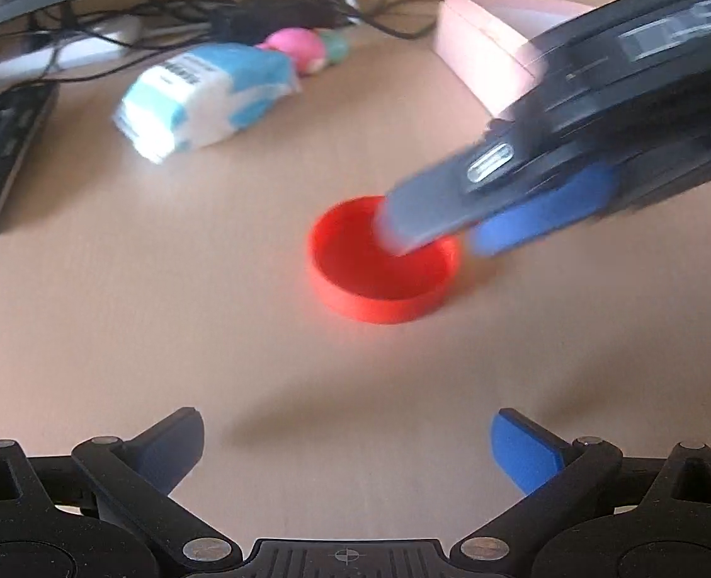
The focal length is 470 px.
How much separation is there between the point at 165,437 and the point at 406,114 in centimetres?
25.4

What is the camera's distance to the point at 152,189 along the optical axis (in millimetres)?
237

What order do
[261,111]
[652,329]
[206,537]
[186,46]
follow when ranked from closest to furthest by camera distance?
[206,537] < [652,329] < [261,111] < [186,46]

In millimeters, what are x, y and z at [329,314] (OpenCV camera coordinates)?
(-11, 10, 189)

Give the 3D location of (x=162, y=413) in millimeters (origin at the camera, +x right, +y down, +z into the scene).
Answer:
(-70, 45, 156)

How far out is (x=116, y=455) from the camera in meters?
0.09

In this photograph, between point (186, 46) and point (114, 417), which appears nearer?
point (114, 417)

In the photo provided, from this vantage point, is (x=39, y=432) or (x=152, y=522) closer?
(x=152, y=522)

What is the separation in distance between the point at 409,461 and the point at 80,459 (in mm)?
105

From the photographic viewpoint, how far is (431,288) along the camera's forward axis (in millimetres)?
190

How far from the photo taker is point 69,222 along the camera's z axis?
21.9 cm

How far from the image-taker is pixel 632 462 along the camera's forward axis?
85mm

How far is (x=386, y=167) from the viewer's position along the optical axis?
25.4 cm

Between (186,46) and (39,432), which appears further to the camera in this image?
(186,46)

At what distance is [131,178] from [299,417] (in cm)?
17.4

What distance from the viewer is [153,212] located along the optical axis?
0.23m

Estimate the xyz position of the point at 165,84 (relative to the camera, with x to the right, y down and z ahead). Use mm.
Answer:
(-109, -118, 238)

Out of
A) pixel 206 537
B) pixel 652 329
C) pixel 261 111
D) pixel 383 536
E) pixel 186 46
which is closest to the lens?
pixel 206 537

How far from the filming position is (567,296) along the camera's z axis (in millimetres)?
201

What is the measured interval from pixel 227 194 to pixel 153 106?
0.07 metres

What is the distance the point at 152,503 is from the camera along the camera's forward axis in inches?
2.73

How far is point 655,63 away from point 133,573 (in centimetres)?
10.4

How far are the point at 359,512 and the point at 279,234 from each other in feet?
0.42
